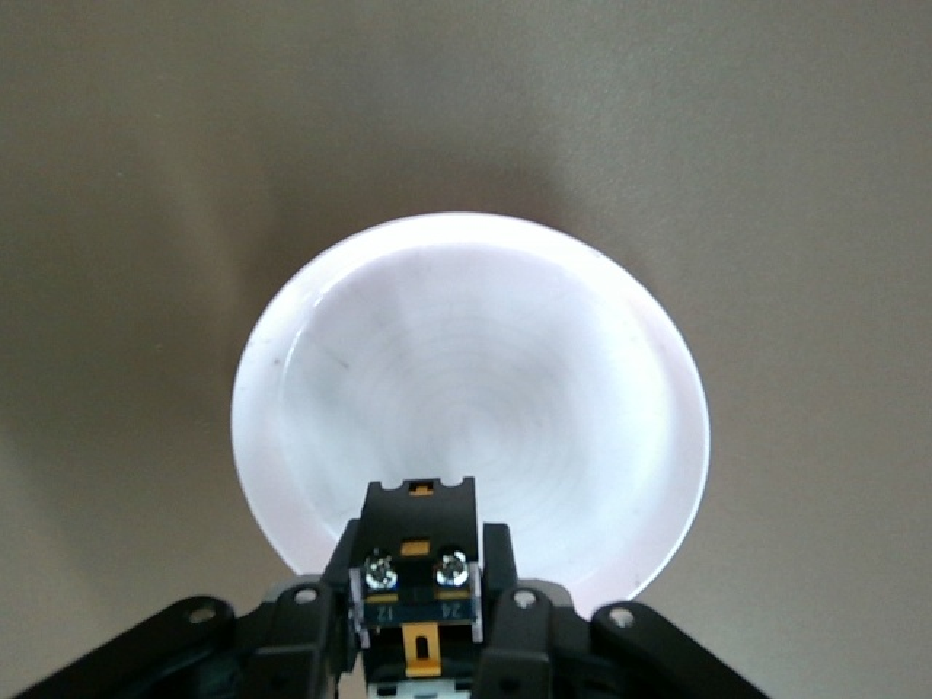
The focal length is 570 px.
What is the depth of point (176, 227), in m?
0.217
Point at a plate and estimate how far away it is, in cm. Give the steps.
Location: (447, 345)
Opposite edges: (238, 370), (707, 439)
Size in the image = √((707 - 238)² + (439 - 370)²) = 474 px
Real size ≈ 17.9 cm
Depth = focal length · real size / size in the image = 570 · 17.9 / 474 = 21.5 cm
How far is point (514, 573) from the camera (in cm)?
13.0
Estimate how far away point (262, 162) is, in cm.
20.7
